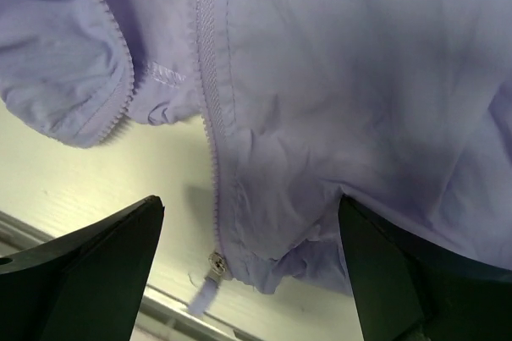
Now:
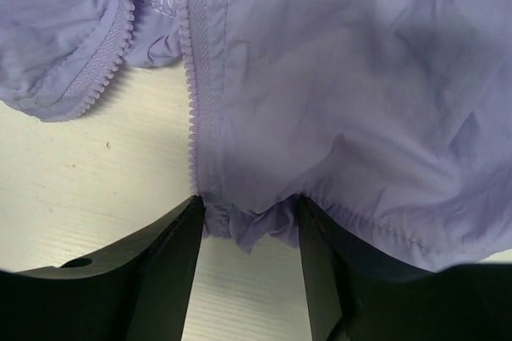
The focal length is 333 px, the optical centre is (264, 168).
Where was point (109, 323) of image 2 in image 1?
on the gripper
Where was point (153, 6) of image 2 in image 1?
moved
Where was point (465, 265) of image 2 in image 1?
on the gripper
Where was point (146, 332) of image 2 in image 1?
on the gripper
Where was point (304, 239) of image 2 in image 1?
on the gripper
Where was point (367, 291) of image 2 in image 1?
on the gripper
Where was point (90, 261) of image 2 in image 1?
on the gripper
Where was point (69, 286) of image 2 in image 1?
on the gripper
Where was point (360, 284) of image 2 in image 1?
on the gripper
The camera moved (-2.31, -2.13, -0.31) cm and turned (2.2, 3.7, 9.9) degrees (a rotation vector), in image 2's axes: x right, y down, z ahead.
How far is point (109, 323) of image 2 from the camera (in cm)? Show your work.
Same point in image 1: it moves with the camera, so can't triangulate
Depth by eye ≈ 6.0 cm
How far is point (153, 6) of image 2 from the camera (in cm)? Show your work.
Same point in image 1: it moved, so can't triangulate
Depth by eye ≈ 11.4 cm
